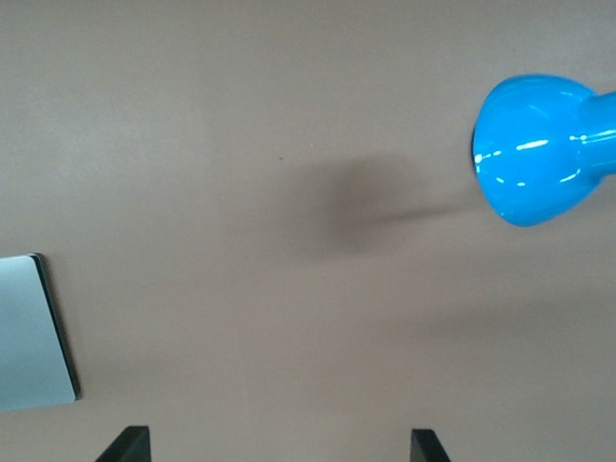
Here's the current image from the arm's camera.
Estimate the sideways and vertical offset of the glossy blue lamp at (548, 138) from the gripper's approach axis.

Right 0.182 meters, up 0.141 meters.

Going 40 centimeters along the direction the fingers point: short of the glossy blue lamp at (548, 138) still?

No.

